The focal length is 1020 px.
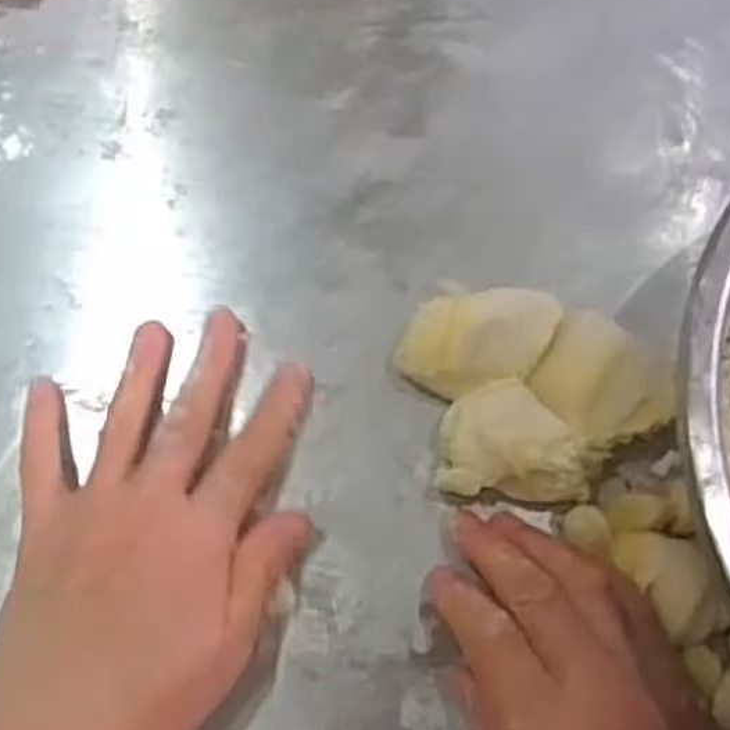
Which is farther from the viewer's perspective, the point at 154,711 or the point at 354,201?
the point at 354,201

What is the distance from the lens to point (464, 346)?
15.86 inches

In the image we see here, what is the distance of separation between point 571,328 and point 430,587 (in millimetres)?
120

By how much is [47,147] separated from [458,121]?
0.196 meters

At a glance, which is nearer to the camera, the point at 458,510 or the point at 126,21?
the point at 458,510

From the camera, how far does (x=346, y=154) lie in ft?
1.594

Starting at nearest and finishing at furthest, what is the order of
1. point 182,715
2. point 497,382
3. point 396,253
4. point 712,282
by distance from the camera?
1. point 712,282
2. point 182,715
3. point 497,382
4. point 396,253

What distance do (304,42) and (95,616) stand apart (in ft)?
0.960

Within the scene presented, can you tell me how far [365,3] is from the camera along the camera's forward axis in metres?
0.505

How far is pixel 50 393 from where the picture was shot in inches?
17.19

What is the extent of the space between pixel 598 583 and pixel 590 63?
0.846ft

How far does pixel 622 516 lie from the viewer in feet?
1.332

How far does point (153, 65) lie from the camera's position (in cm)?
49.8

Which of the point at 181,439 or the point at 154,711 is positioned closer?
the point at 154,711

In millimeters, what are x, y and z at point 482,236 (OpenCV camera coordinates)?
(54, -60, 464)

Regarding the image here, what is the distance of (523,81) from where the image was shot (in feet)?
1.597

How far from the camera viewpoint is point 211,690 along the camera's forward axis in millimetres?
379

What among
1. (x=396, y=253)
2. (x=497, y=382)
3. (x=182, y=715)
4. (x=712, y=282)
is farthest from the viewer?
(x=396, y=253)

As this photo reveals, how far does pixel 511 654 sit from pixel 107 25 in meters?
0.355

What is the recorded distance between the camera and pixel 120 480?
40.6 centimetres

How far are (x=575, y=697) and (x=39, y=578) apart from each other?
0.195m

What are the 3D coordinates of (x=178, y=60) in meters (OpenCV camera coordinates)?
(-0.092, -0.151, 0.499)

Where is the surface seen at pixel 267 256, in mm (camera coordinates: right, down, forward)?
(-45, -51, 473)
